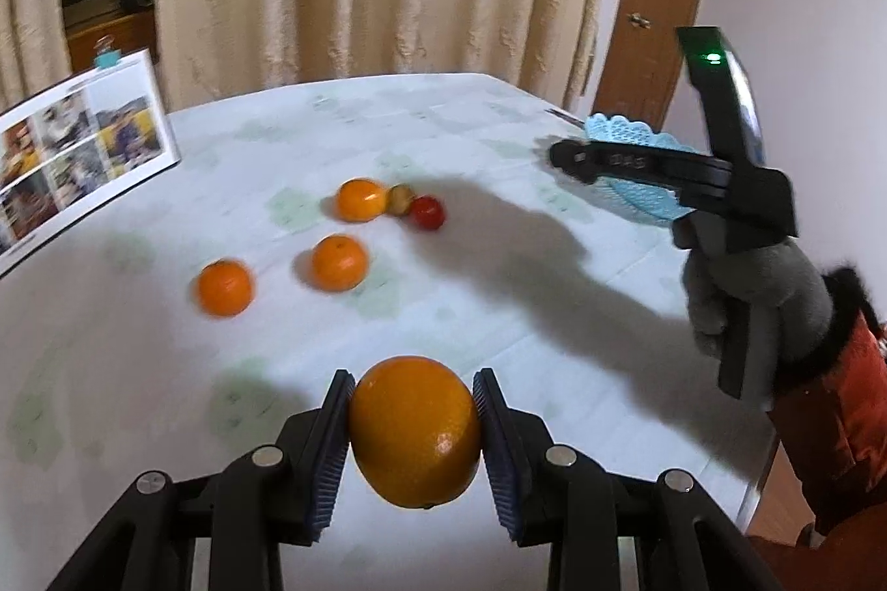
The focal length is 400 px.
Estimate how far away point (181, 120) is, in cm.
42.7
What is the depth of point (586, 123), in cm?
43.7
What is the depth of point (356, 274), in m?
0.263
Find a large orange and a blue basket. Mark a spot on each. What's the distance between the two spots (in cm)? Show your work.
Large orange: pixel (361, 199), depth ~ 31.4 cm
Blue basket: pixel (658, 202), depth ~ 36.6 cm
Difference across the image ~ 30.4 cm
Depth difference = 36.6 - 31.4 = 5.2 cm
Distance = sqrt(difference across the image**2 + depth difference**2) = sqrt(30.4**2 + 5.2**2) = 30.8 cm
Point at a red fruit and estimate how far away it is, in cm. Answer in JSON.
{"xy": [426, 211], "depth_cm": 32.0}
